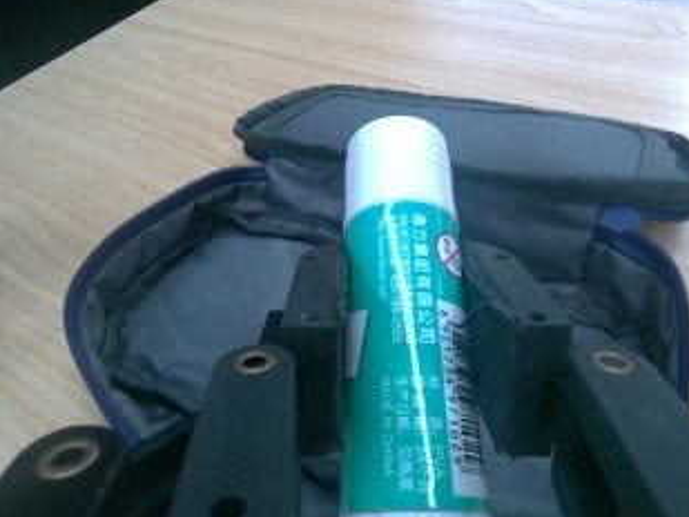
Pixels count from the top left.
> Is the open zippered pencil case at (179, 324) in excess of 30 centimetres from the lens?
no
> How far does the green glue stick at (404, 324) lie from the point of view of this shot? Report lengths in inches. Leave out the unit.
3.4
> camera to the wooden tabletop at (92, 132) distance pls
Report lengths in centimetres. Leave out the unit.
34.5
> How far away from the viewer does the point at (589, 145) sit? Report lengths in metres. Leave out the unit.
0.201
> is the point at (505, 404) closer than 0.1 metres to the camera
yes
